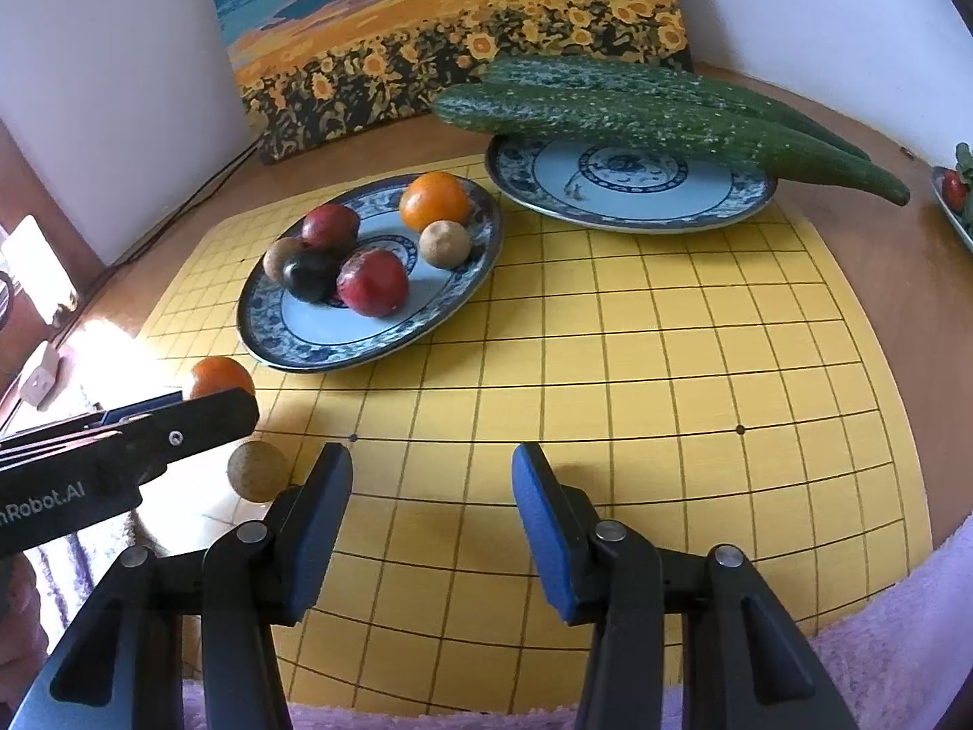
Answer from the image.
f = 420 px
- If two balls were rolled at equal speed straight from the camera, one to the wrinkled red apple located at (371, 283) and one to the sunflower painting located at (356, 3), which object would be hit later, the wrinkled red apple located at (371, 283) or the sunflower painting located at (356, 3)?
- The sunflower painting.
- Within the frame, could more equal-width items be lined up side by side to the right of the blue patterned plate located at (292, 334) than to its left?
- Yes.
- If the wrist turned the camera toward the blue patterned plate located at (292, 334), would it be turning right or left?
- Left.
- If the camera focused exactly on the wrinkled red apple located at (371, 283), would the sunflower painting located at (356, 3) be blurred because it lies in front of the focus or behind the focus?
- Behind the focus.
